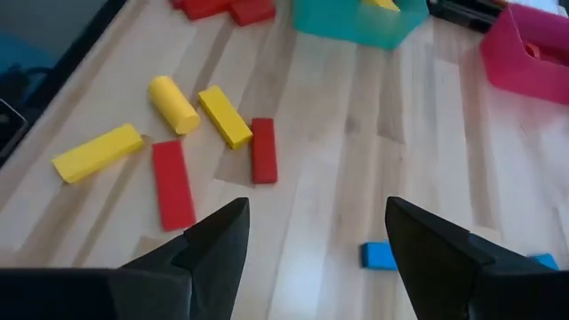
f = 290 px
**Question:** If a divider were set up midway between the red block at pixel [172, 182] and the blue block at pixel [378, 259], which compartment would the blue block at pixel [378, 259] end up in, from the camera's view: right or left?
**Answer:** right

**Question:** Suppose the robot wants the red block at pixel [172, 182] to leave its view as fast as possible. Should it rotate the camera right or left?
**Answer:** right

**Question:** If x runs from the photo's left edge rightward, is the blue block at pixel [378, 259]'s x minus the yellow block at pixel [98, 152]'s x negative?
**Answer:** no

